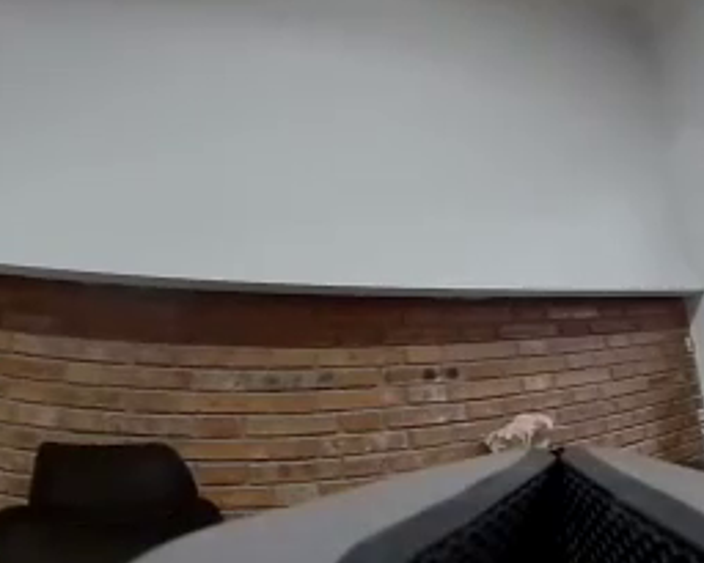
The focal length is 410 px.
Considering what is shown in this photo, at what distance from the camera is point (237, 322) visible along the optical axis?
123.2cm

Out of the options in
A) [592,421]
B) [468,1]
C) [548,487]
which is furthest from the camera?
[468,1]

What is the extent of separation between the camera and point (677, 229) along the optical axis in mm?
1329

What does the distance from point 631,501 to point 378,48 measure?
1.600 meters

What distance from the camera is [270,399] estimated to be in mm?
1180

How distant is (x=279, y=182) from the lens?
1214mm

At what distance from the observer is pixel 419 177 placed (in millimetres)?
1267

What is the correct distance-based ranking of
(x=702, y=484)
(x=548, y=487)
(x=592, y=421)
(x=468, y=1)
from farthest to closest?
(x=468, y=1)
(x=592, y=421)
(x=548, y=487)
(x=702, y=484)

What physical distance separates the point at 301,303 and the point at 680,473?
3.975 feet

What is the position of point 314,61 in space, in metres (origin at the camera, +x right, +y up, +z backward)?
(-0.165, 0.713, -1.353)

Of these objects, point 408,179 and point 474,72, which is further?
point 474,72

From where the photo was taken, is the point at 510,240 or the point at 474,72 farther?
the point at 474,72

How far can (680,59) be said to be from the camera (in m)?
1.417

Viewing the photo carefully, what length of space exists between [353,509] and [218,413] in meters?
1.174

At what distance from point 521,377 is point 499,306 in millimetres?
245

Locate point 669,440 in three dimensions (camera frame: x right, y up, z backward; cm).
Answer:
(109.4, -64.9, -118.7)

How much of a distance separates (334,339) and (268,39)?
992 millimetres

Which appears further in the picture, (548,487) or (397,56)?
(397,56)

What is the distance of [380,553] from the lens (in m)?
0.062

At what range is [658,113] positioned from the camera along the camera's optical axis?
5.032 feet

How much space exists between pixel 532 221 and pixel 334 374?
0.773 metres

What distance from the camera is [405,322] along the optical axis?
1271mm

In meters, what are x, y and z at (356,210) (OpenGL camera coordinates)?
(0.007, 0.199, -1.213)
